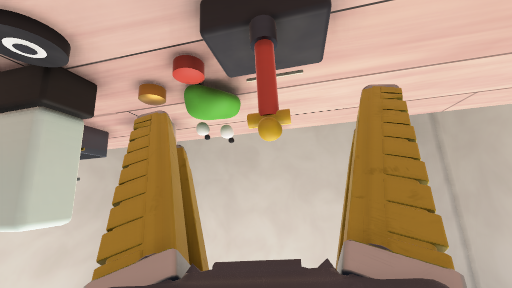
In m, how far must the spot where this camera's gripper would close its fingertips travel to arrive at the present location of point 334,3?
0.130

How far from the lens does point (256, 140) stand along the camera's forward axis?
7.643 feet

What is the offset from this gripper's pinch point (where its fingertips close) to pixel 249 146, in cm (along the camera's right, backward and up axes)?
(-7.8, -218.6, -4.1)

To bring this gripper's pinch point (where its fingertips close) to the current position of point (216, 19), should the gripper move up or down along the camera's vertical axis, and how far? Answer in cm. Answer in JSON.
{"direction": "up", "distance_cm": 8.2}

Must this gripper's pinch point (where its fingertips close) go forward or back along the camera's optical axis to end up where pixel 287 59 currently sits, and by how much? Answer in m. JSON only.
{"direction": "forward", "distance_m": 0.050}

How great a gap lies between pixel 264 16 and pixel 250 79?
3.17 inches

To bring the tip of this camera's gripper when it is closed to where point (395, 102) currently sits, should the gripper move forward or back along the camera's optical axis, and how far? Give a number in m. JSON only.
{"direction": "back", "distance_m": 0.042}

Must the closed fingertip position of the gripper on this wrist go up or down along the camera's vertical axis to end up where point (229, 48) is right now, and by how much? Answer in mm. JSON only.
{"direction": "up", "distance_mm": 68}

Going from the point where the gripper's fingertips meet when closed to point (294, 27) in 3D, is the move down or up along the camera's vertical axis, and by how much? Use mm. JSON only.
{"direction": "up", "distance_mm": 75}

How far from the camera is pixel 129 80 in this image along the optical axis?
280 mm

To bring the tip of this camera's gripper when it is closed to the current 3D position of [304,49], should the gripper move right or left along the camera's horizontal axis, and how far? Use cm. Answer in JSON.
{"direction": "right", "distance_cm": 3.8}

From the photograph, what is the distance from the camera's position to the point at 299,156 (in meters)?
2.193

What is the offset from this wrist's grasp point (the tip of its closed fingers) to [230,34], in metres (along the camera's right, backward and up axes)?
(-0.025, -0.015, 0.072)

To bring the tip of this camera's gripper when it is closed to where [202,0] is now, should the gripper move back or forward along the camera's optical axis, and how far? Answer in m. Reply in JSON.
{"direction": "forward", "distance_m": 0.020}

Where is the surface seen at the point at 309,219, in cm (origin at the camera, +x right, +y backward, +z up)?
(52.8, -204.8, -74.5)

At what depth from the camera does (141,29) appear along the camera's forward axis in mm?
196

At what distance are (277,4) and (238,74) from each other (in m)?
0.080

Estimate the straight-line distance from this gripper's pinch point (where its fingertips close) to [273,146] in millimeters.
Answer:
2137

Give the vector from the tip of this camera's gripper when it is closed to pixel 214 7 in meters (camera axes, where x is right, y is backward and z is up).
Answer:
(-0.037, -0.015, 0.093)

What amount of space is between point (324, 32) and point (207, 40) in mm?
93
